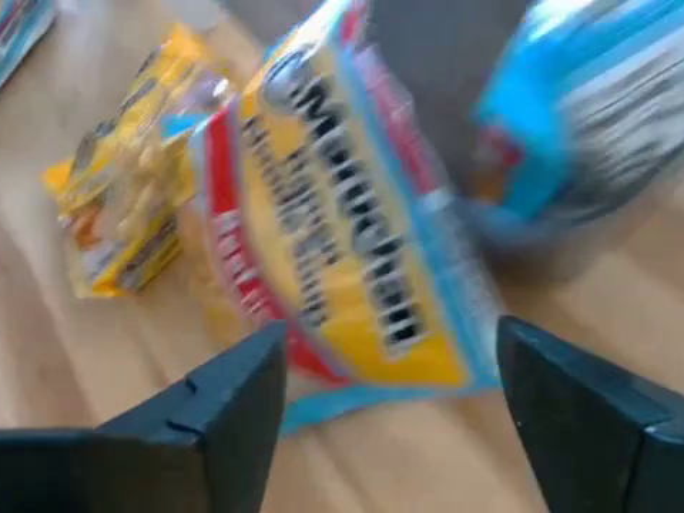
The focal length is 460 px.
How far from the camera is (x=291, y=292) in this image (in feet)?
0.502

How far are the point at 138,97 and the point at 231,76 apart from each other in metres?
0.054

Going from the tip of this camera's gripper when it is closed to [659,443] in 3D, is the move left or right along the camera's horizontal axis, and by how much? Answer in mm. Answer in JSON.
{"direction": "right", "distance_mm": 26}

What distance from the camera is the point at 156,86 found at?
25.3 cm

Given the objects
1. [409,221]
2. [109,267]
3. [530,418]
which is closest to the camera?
[530,418]

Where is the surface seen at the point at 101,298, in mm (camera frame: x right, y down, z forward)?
(-133, 23, 259)

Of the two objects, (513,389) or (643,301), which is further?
(643,301)

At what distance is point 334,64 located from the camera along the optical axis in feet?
0.449

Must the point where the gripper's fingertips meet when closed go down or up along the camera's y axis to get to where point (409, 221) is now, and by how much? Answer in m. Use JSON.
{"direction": "up", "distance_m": 0.029}

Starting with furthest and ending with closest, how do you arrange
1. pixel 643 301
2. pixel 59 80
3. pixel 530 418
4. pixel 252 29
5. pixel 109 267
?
pixel 59 80 > pixel 252 29 > pixel 109 267 > pixel 643 301 > pixel 530 418

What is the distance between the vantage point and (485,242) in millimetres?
183

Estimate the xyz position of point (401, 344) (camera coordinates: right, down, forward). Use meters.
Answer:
(0.018, 0.026, 0.140)

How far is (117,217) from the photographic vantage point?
221 millimetres

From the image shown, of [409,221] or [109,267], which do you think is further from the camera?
[109,267]

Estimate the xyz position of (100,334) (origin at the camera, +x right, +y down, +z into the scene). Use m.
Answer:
(-0.130, 0.042, 0.251)

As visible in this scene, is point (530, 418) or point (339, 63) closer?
point (530, 418)

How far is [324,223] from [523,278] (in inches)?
3.33

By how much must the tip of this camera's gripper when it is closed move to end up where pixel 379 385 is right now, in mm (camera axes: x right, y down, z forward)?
(-1, 22, 39)

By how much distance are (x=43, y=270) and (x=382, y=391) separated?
24.2 cm

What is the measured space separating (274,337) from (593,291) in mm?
129

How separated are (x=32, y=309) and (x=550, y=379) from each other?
0.977 feet

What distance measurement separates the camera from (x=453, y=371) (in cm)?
13.7

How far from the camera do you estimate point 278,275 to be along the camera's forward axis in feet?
0.507

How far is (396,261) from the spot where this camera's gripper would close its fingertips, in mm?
33

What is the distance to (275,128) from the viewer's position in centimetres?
14.8

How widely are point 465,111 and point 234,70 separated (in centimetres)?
14.5

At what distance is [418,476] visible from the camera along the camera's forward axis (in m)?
0.169
